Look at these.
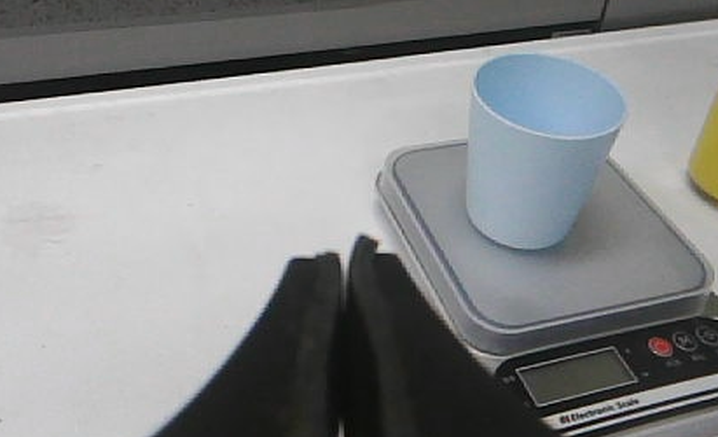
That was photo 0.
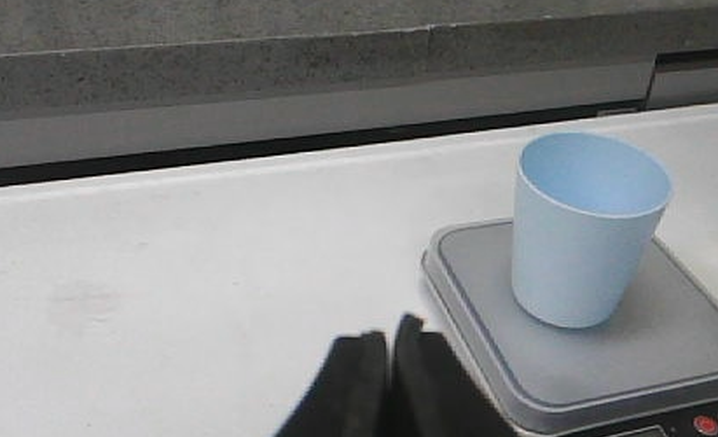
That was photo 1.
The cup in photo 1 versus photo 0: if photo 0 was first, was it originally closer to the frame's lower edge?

no

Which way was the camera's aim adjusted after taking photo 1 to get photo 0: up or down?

down

